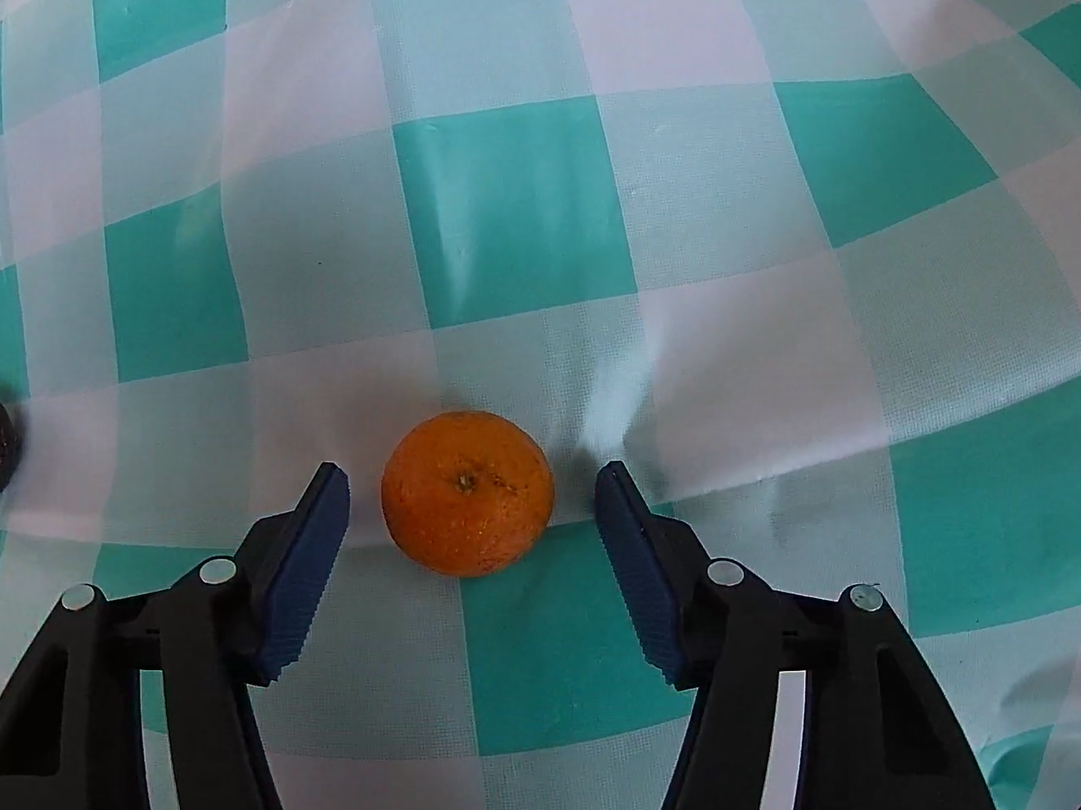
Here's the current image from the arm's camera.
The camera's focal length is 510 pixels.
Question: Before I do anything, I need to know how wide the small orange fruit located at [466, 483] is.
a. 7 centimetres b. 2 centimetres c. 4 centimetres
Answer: c. 4 centimetres

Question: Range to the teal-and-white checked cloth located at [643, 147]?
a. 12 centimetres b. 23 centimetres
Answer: a. 12 centimetres

